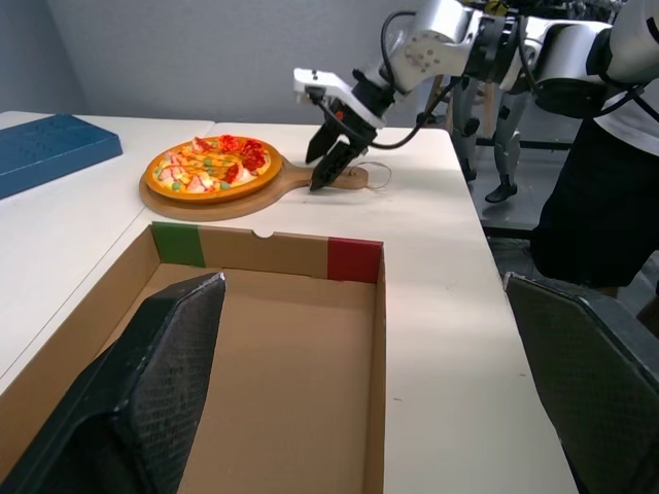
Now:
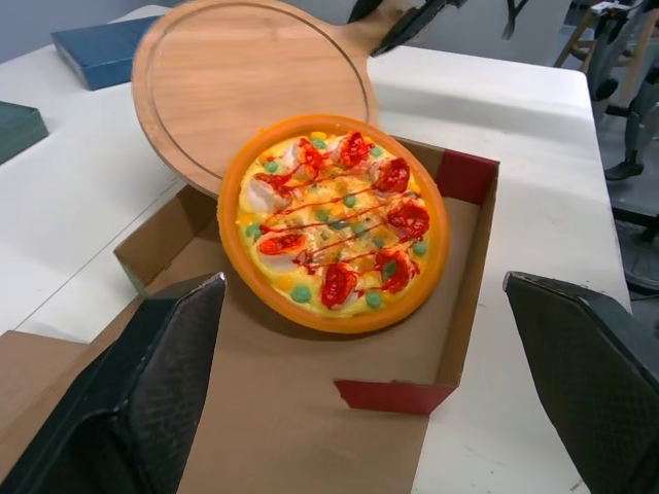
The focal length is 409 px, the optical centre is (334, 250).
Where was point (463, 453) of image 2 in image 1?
out of view
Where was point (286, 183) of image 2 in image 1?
hidden
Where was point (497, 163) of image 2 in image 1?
[381, 243]
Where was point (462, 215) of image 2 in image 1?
[359, 298]
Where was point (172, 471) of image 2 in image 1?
on the gripper
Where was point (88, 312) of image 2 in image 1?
out of view
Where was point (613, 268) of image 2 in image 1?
[504, 322]
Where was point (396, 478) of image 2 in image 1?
out of view
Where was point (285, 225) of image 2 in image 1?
hidden
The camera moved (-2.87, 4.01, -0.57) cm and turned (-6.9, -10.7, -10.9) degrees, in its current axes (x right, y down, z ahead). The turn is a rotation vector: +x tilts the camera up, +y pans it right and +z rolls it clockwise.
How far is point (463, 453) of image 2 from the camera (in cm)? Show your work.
Match in image 1: out of view, so can't triangulate
Depth by eye ≈ 22.6 cm
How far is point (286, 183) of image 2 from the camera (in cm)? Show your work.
Match in image 1: hidden, so can't triangulate
Depth by eye ≈ 28.7 cm
